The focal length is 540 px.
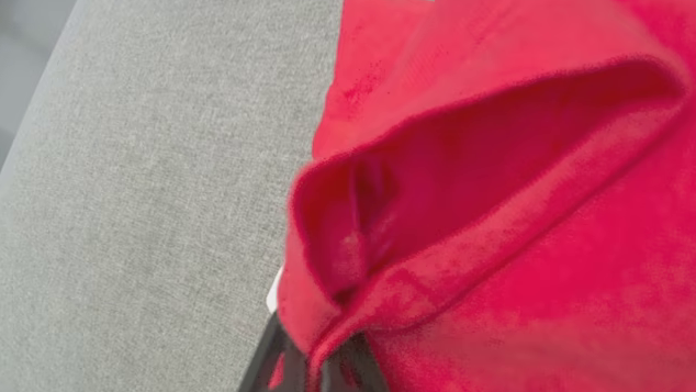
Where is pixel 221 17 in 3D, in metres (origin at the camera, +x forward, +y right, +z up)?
(0.289, -0.067, 0.093)

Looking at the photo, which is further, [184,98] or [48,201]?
[48,201]

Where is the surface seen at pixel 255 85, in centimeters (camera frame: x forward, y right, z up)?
(24.5, -4.2, 4.9)

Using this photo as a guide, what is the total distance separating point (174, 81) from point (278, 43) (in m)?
0.081

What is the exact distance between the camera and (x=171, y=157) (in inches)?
10.57

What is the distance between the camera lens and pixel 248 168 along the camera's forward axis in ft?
0.741

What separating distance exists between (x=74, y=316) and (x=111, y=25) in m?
0.221

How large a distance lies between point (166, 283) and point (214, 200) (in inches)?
1.77

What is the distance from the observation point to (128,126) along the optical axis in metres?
0.310

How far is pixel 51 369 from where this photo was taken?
11.15 inches

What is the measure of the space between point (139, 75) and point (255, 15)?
102mm

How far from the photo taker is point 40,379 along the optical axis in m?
0.287

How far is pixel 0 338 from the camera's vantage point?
0.337 meters

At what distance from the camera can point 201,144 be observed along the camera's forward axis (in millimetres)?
256

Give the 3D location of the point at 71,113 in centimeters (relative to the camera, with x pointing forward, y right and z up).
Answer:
(38.1, -20.0, 6.0)

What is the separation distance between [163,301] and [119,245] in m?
0.059

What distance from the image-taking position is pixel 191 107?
0.273 metres

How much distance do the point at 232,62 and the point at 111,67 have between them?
143 millimetres

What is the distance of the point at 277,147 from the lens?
220 mm
